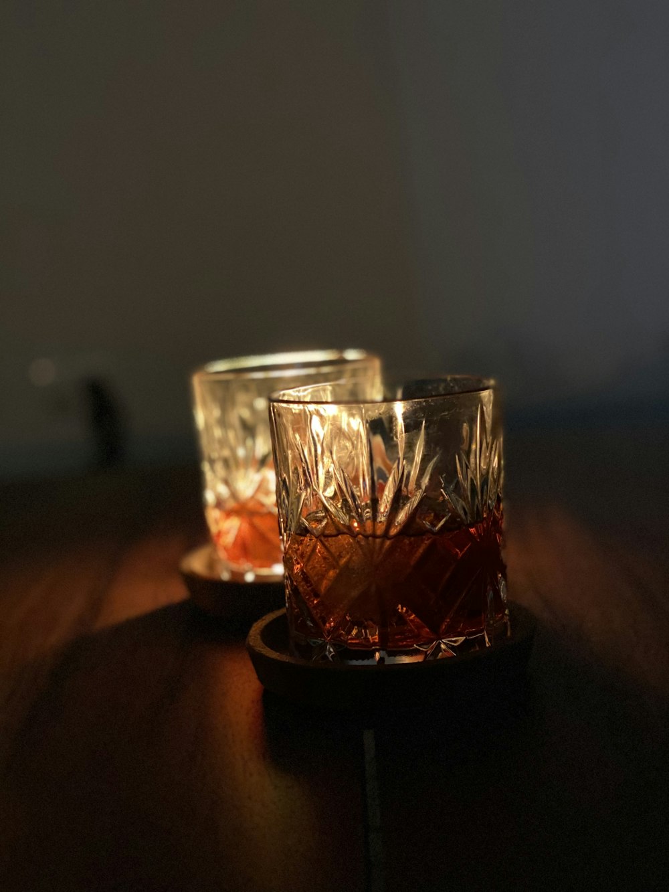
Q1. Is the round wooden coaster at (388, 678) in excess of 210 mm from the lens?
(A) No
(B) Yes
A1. B

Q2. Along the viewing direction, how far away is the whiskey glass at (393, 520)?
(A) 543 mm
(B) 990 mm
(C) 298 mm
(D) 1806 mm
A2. A

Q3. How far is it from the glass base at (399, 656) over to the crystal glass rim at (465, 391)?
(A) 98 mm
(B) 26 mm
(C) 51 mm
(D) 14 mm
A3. A

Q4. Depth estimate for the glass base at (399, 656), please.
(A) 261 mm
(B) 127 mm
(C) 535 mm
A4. C

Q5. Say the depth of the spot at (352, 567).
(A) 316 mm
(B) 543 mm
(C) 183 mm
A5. B

